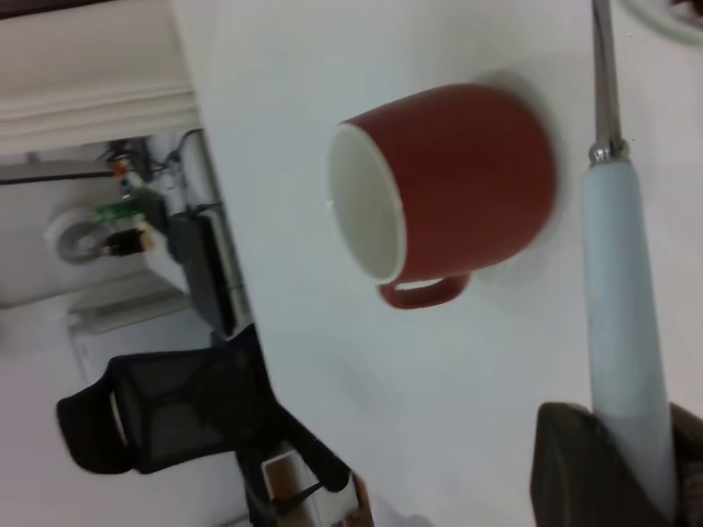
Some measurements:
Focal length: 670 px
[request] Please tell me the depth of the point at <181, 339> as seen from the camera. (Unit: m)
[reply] In camera coordinates, the point at <181, 339> has a depth of 3.040 m.
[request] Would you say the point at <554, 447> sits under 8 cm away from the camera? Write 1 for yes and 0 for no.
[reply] 0
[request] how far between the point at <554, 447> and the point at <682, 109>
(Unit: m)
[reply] As the crow flies, the point at <554, 447> to the point at <682, 109> is 0.190 m.
